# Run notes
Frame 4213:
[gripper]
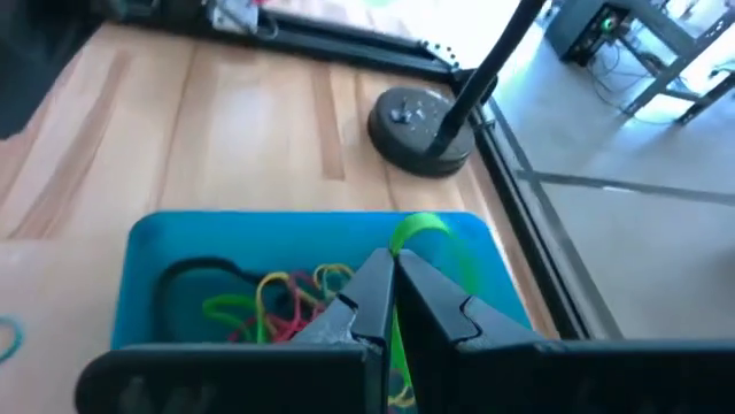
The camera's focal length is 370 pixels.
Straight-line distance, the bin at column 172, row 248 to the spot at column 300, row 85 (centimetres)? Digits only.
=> 27.2
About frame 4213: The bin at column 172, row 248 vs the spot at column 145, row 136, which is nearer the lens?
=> bin at column 172, row 248
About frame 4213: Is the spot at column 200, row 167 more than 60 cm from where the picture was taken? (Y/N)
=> N
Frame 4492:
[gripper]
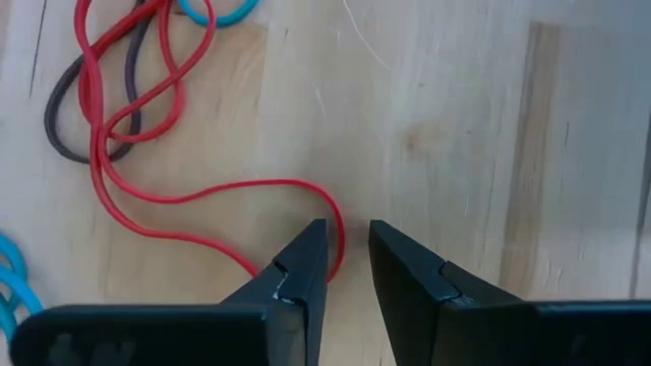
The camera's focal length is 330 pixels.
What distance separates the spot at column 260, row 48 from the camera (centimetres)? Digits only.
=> 11.1
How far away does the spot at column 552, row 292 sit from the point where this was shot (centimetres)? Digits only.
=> 11.0
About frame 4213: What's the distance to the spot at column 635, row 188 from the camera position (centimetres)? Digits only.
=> 221.0
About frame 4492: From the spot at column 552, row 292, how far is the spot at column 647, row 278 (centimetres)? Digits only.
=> 3.2
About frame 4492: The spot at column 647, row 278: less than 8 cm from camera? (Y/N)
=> N
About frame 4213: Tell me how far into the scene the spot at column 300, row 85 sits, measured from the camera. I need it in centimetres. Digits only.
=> 45.4
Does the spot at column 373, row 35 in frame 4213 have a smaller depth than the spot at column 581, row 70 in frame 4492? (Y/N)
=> N
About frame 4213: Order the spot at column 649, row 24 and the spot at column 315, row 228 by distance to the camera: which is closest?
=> spot at column 315, row 228
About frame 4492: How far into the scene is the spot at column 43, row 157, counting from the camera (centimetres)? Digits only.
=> 11.1
